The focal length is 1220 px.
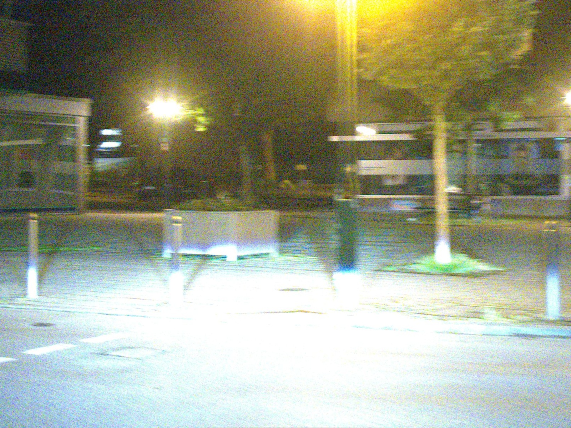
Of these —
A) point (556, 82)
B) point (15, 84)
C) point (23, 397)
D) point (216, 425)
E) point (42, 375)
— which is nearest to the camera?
point (216, 425)

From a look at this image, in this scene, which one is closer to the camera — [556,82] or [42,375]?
[42,375]

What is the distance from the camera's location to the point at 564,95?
38195mm

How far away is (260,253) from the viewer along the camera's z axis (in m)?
18.1

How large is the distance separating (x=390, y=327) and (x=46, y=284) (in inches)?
189

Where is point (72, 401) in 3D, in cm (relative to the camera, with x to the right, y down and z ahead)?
(-137, 120, 787)

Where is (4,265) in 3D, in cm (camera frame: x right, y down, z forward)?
(-380, 69, 1649)

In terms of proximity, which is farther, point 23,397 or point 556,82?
point 556,82

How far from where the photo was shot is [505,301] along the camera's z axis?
13.1 m

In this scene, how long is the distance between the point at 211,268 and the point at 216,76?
16966mm

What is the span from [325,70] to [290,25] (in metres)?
3.70

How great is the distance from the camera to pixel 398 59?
1612cm

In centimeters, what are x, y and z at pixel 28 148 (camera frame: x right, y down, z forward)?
(-729, -184, 3464)

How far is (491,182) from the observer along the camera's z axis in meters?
41.1

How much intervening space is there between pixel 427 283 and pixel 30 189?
863 inches

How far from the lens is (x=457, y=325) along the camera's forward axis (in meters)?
11.0

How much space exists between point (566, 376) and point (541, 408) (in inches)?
51.2

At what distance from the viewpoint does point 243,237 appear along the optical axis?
57.8ft

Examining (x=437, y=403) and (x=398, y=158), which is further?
(x=398, y=158)

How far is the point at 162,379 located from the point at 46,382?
813 mm

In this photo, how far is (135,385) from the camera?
8491mm

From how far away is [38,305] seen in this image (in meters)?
12.6

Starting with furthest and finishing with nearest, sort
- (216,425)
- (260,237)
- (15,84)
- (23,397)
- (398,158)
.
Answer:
1. (398,158)
2. (15,84)
3. (260,237)
4. (23,397)
5. (216,425)
